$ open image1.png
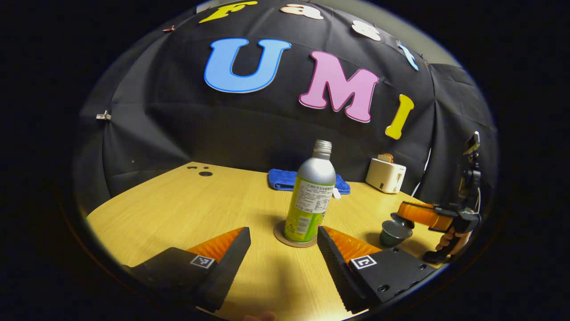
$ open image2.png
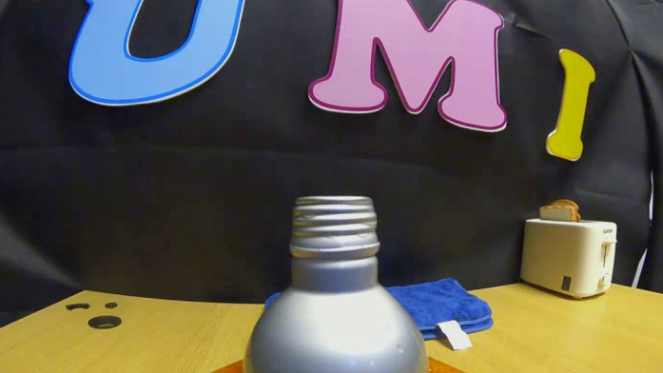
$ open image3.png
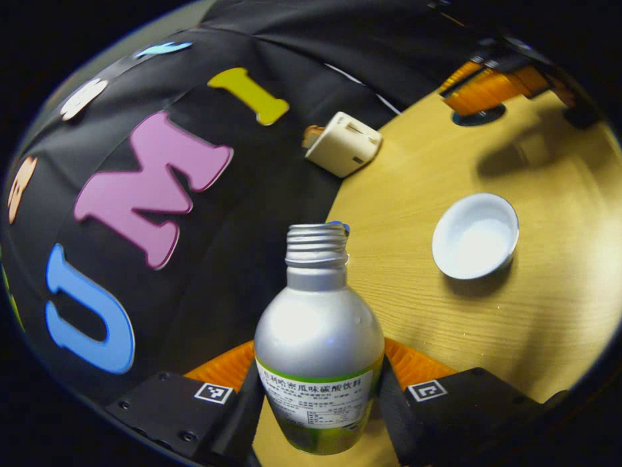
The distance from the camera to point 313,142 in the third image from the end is 57 cm.
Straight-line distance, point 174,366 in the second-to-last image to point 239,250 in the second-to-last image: 22 cm.
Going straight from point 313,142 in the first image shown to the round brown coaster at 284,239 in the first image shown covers 43 cm.
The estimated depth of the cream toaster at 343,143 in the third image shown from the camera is 47 cm.
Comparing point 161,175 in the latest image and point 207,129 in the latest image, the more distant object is point 207,129 in the latest image.
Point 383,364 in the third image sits 9 cm from the camera.
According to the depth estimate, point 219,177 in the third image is 45 cm from the camera.
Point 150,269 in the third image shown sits 34 cm from the camera.
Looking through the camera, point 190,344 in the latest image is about 35 cm away.
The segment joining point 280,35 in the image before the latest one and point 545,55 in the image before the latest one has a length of 53 cm.
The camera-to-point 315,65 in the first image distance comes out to 43 cm.
